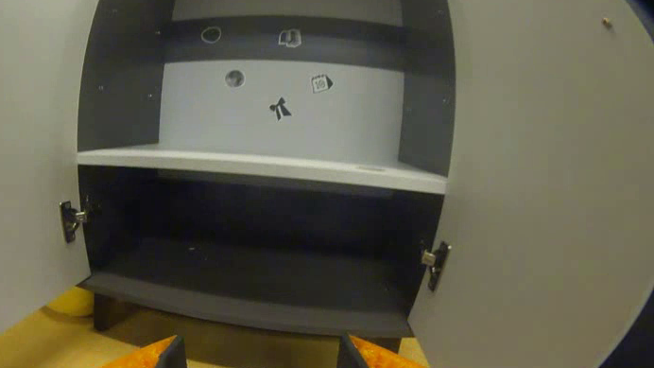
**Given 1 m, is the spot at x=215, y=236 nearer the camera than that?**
yes

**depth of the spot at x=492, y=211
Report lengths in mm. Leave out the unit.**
226

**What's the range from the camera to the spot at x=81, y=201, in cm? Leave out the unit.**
30.3

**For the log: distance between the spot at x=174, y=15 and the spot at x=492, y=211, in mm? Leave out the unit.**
693

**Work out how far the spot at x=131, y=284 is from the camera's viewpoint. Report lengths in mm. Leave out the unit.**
313

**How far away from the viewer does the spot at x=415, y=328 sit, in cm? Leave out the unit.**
30.3

